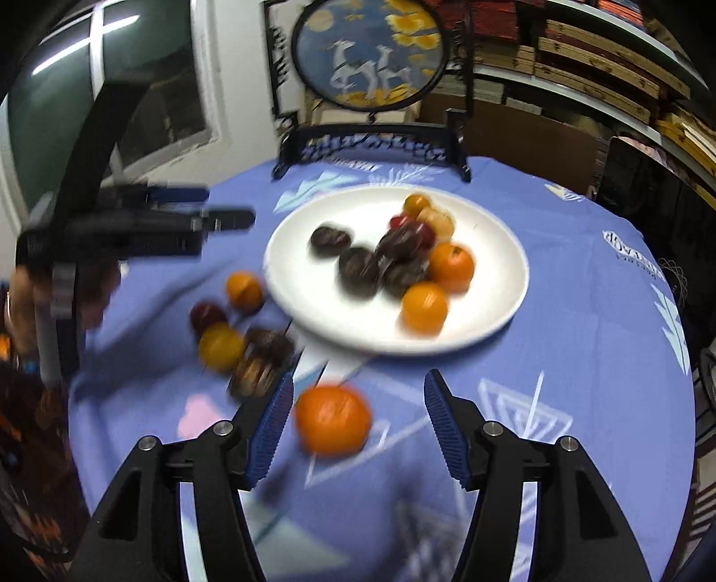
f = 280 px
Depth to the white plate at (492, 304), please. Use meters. Around 0.218 meters.
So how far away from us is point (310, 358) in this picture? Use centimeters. Around 20.7 centimeters.
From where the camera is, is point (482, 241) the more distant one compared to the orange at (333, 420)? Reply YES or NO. YES.
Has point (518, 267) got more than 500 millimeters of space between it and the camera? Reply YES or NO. NO.
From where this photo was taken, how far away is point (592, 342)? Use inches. Around 7.6 inches.
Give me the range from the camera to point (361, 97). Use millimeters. Around 424 millimeters.
